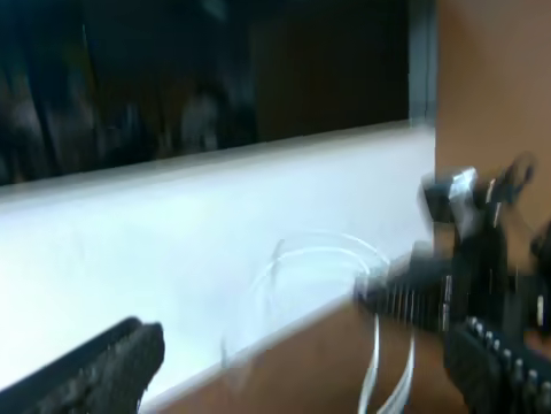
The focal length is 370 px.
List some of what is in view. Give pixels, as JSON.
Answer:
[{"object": "white cable", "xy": [378, 346]}]

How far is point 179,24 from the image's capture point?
2.101 ft

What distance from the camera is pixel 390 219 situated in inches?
37.23

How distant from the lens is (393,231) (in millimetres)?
963

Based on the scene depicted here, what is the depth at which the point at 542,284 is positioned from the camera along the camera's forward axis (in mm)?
265

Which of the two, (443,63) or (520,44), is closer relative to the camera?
(520,44)

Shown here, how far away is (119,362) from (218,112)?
2.176ft

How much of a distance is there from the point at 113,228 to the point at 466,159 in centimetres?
83.7

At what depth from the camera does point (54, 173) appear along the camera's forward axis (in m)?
0.574

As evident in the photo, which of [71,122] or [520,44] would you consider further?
[520,44]

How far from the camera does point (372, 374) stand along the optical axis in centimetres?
63.9

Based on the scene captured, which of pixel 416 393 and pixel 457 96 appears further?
pixel 457 96

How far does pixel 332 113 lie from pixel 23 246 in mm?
644

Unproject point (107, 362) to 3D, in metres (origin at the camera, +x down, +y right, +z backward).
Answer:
(0.031, -0.034, -0.078)

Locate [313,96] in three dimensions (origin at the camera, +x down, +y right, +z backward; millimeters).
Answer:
(-247, 87, -828)

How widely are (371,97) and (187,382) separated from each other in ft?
2.479

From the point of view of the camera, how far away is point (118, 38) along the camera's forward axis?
0.594m

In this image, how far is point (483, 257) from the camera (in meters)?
0.257
